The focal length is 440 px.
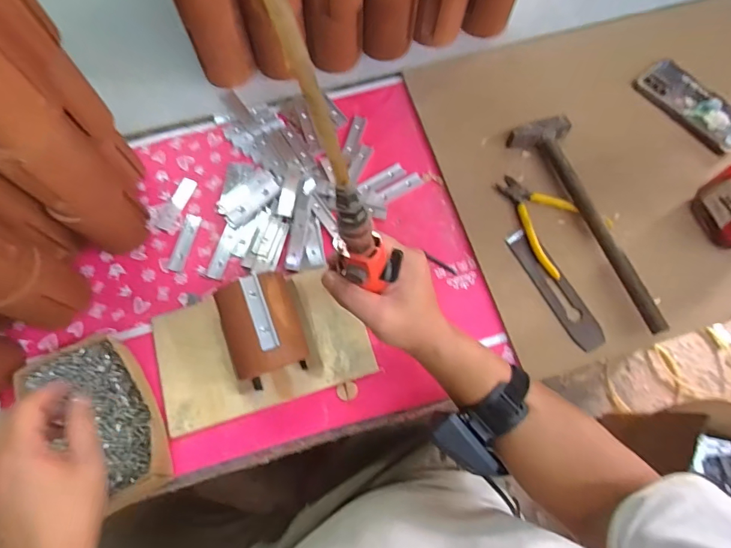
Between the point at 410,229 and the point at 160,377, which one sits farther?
the point at 410,229

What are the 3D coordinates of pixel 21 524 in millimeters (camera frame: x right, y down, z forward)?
(-247, 180, 314)

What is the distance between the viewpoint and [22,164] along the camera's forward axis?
1.313 ft

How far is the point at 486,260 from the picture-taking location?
57.4 centimetres

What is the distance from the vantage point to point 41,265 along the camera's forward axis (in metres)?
0.466

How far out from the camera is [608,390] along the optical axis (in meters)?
1.137

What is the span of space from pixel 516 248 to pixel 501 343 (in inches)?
4.89

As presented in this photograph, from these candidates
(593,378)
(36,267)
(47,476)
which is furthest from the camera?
(593,378)

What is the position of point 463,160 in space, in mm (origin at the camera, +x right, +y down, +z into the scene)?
(134, -155, 612)

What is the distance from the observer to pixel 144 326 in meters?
0.536

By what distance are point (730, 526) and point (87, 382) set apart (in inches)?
22.75

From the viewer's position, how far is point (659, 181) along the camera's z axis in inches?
22.59

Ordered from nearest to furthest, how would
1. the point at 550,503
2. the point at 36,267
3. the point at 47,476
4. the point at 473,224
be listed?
the point at 47,476 < the point at 550,503 < the point at 36,267 < the point at 473,224

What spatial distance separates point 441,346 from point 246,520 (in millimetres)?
441

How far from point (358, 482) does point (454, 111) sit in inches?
20.08

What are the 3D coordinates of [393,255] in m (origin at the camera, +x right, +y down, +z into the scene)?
(0.023, -0.016, 0.372)

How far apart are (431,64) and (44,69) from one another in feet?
1.594

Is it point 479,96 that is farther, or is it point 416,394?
point 479,96

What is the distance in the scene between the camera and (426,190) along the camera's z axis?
0.605 meters

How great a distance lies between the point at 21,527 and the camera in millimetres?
314

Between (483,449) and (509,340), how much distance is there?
0.164 m

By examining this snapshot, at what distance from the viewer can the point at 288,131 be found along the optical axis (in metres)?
0.623

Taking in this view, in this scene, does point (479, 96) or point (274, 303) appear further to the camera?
point (479, 96)
